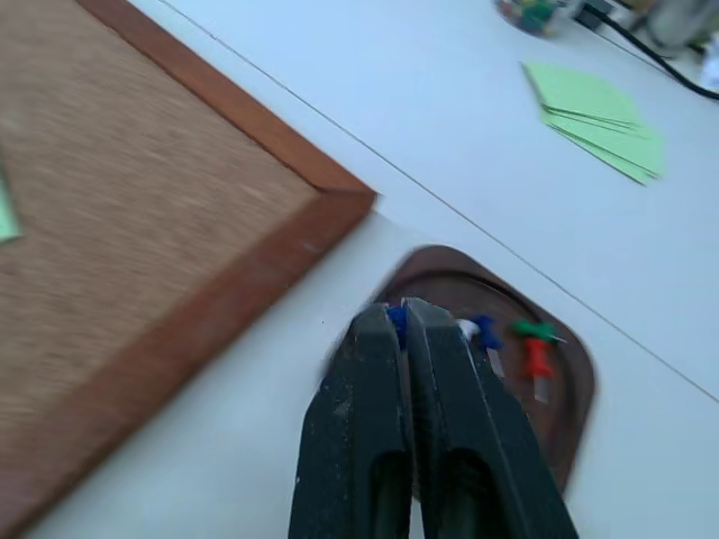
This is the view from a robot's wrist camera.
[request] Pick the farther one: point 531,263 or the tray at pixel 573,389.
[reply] point 531,263
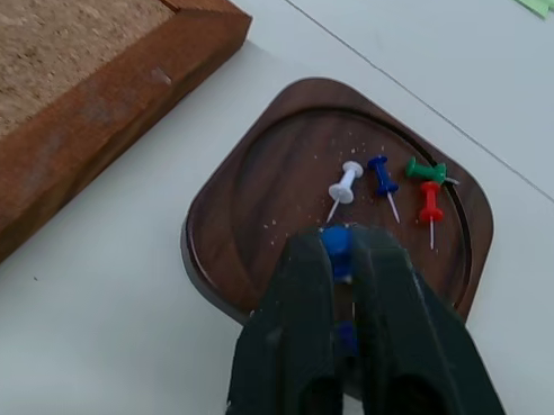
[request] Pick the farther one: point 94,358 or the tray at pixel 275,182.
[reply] the tray at pixel 275,182
